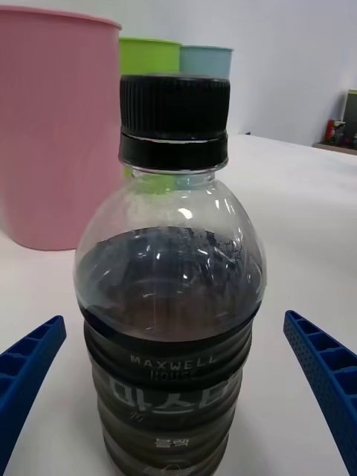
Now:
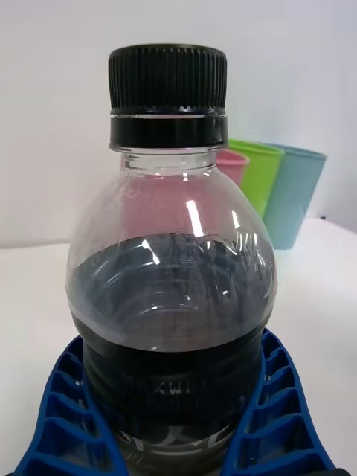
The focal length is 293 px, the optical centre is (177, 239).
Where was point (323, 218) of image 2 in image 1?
[248, 133]
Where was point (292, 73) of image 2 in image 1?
out of view
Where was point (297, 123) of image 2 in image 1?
[197, 22]
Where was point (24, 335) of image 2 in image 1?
out of view
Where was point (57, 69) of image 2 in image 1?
out of view
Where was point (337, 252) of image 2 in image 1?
[263, 157]
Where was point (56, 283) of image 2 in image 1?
out of view
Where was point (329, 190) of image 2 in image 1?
[249, 101]
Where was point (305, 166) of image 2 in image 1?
[210, 61]
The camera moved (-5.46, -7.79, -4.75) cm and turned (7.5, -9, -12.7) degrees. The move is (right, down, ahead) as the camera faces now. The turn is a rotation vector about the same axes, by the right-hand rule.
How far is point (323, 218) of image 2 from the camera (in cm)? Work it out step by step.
In image 1: (248, 133)
Lens distortion: small
Corrected for the turn = (248, 133) rotated by (-7.5, 9, 12.7) degrees = (314, 193)
Parallax in y = 193 - 218 = -25 px
Pixels from centre = 193 - 239 = -46 px
Depth = (focal length * move down - pixels from centre * move ahead) / parallax = (293 * (-7.79) - (-46) * (-4.75)) / (-25) = (-2282.47 - 218.5) / (-25) = -2500.97 / (-25) = 100.0 cm
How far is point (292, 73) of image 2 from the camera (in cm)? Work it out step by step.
In image 1: out of view, so can't triangulate
Depth by eye ≈ 66.5 cm
